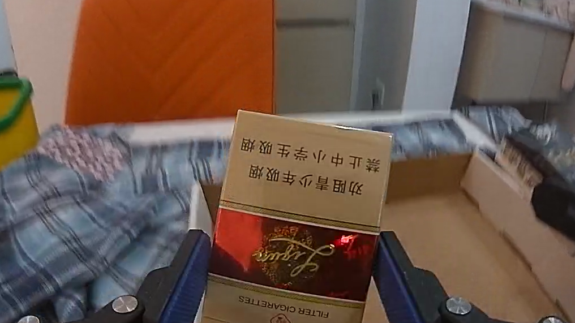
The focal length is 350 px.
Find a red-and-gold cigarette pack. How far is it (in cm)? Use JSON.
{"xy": [303, 194], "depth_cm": 11.3}
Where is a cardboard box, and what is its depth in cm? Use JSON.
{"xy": [460, 218], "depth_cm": 26.3}
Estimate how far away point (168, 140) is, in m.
0.363
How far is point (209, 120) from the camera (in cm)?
44.7
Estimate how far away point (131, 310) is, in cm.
7.2
